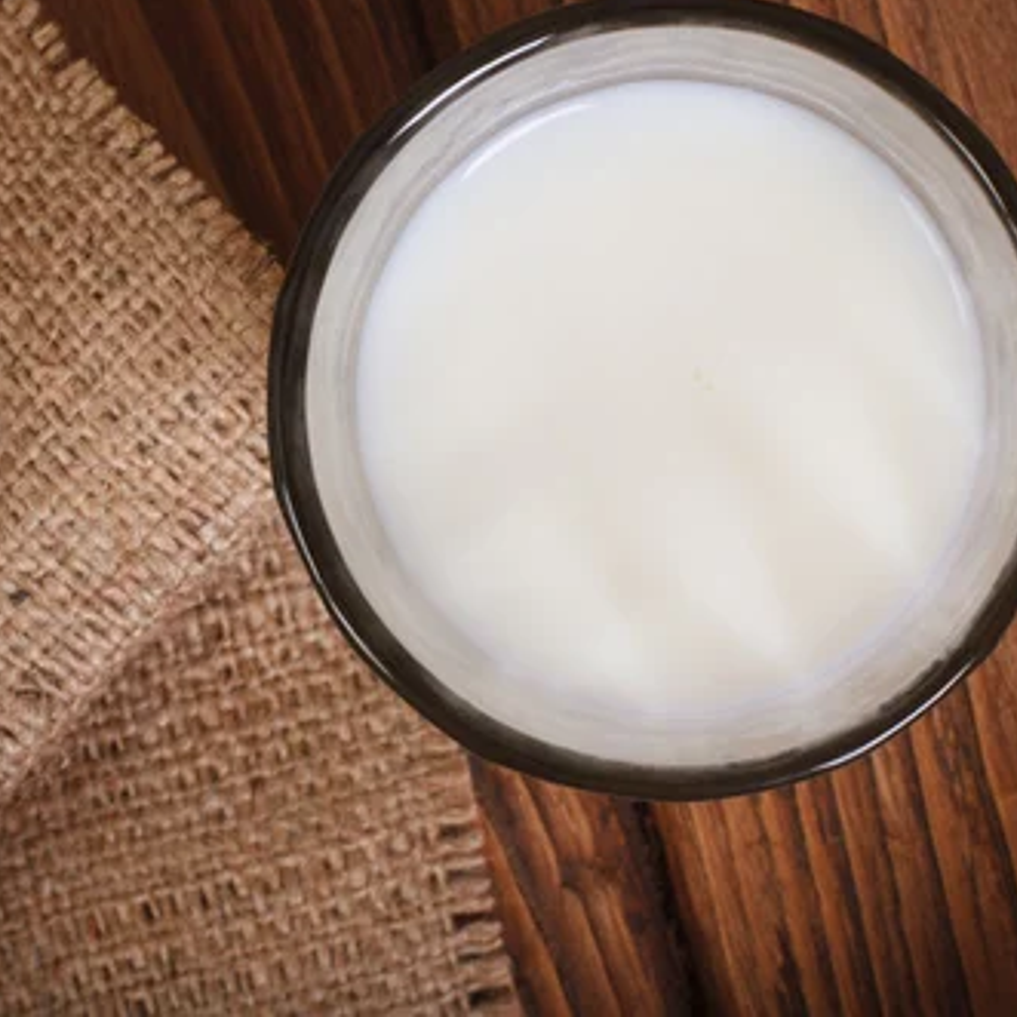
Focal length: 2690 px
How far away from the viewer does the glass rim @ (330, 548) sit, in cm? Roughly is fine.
27

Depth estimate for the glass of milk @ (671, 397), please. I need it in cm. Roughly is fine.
27

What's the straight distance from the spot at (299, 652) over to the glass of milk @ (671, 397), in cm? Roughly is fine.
6

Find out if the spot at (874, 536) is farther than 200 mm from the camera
yes

